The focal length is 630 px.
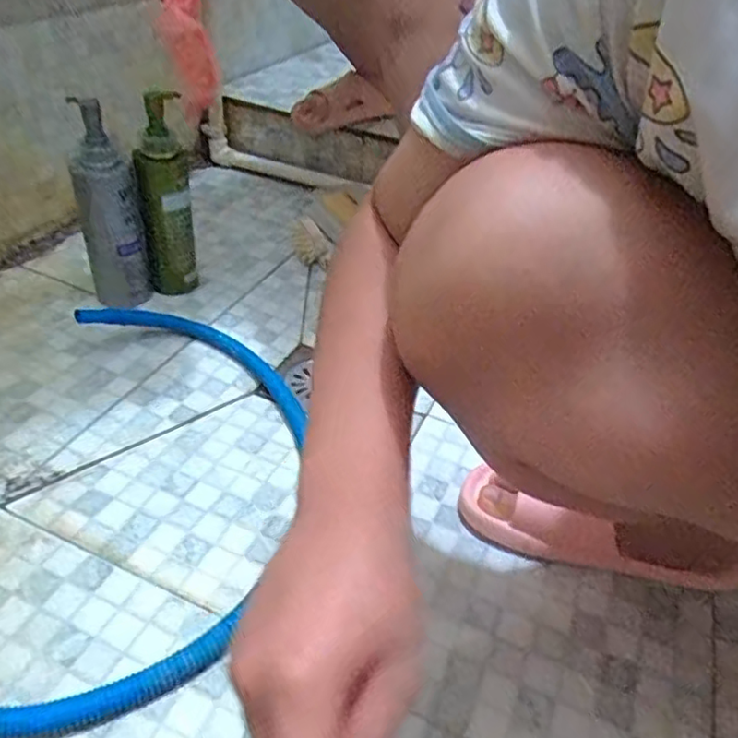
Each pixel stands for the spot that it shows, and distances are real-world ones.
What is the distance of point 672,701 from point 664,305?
14.81 inches

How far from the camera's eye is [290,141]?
43.74 inches

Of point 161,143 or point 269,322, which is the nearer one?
point 161,143

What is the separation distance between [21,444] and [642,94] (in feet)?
1.98

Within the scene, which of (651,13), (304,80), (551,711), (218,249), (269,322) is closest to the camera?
(651,13)

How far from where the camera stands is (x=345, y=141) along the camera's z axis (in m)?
1.04

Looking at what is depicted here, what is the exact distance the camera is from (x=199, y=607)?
0.50 meters

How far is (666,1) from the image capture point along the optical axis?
20.6 centimetres

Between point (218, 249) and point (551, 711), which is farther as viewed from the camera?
point (218, 249)

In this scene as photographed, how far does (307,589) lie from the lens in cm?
23.7

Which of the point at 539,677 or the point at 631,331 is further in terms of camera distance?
the point at 539,677

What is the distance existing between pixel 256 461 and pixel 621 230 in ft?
1.54

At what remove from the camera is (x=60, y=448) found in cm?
60.9

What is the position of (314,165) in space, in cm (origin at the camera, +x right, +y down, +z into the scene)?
(-8.9, -32.9, 101.3)

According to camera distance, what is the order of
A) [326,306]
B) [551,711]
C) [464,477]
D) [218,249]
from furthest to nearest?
[218,249]
[464,477]
[551,711]
[326,306]

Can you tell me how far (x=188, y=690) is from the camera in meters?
0.45

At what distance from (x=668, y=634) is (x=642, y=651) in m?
0.03

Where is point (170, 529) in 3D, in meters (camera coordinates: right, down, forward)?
(-0.175, 0.141, 0.551)

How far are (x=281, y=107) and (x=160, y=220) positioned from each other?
0.47 metres

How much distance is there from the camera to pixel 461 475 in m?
0.63

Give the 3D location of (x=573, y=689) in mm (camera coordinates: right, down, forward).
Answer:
(154, 242, 473)

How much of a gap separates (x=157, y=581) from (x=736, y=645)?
47.5 cm

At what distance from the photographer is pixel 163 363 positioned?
0.72 meters
